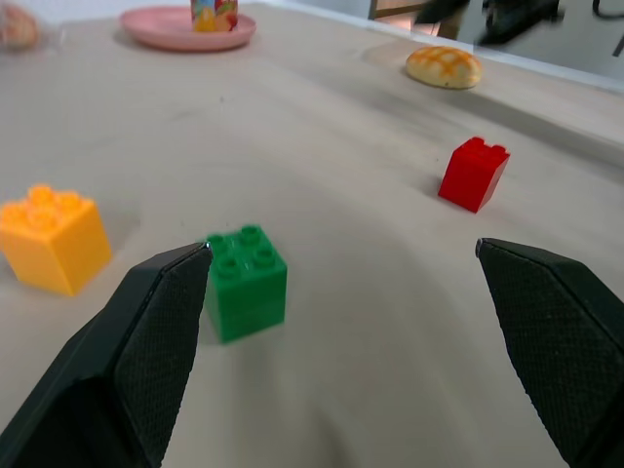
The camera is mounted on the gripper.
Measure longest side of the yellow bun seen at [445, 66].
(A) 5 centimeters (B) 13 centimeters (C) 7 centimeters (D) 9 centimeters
D
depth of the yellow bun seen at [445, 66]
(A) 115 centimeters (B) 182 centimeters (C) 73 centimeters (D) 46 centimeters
D
